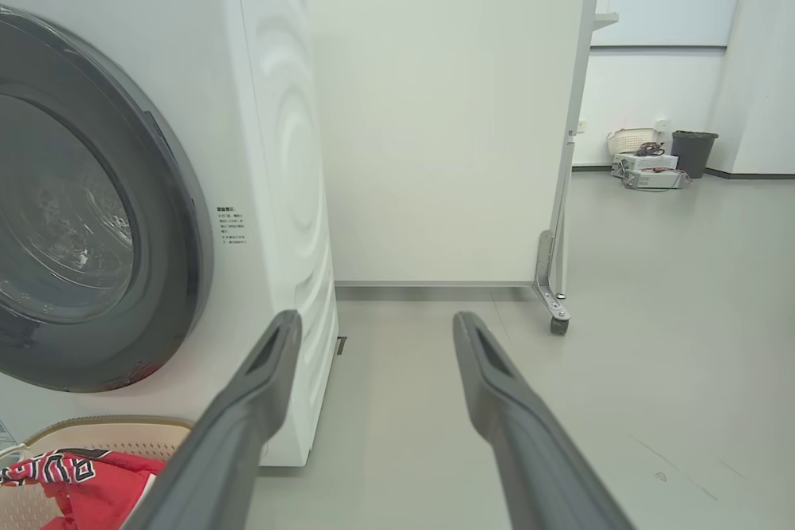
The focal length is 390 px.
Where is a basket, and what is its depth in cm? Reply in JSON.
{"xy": [626, 140], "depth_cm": 243.4}
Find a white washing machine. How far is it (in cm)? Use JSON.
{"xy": [92, 206], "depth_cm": 47.3}
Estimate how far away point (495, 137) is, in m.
0.888
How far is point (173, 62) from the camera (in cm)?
35.6
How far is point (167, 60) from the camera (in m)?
0.354
